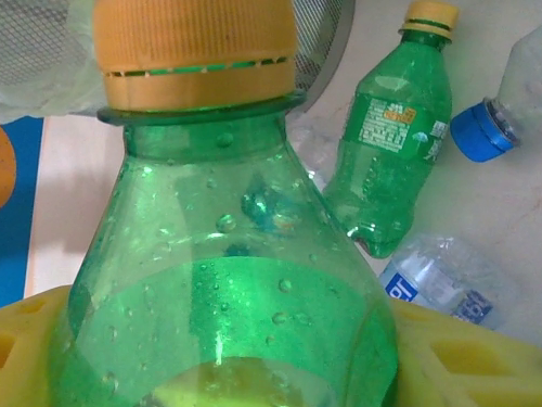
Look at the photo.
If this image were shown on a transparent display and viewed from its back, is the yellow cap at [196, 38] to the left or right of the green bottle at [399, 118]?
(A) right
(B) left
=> A
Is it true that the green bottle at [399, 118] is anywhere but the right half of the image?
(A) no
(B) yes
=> A
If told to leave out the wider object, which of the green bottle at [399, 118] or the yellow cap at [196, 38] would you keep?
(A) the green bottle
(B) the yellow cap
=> B
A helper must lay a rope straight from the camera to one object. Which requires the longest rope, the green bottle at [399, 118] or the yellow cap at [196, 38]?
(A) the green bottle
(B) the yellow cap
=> A
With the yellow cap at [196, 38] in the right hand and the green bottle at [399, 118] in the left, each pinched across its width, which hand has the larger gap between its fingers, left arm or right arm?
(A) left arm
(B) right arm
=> A
